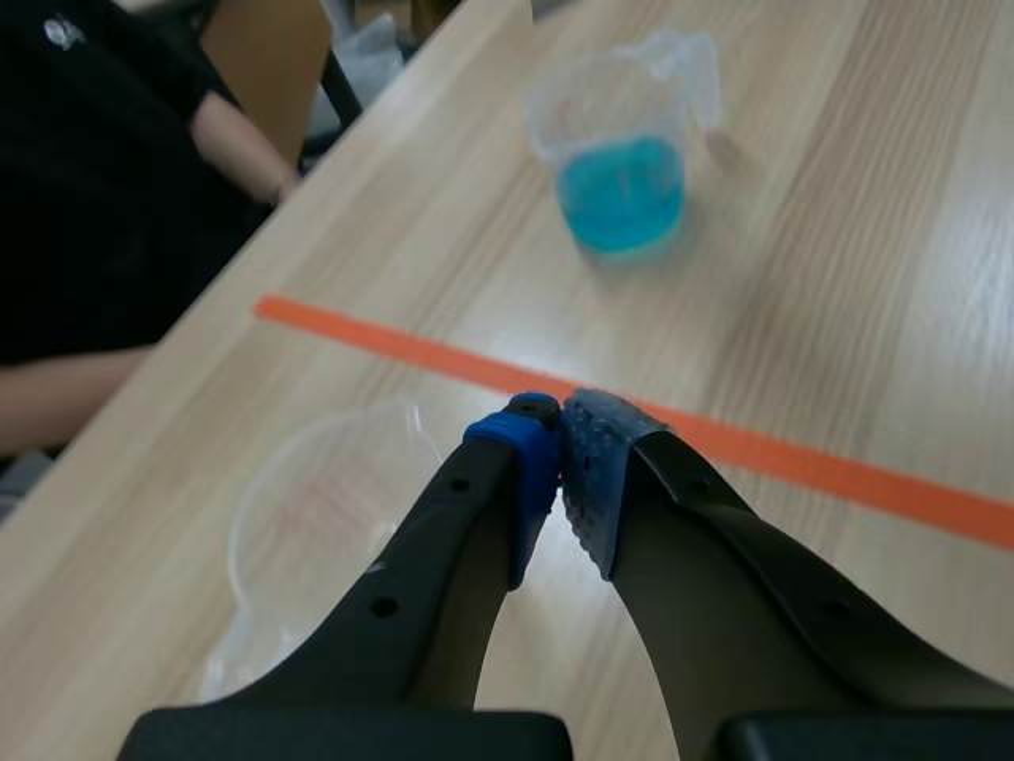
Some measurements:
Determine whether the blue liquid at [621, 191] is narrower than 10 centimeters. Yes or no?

Yes.

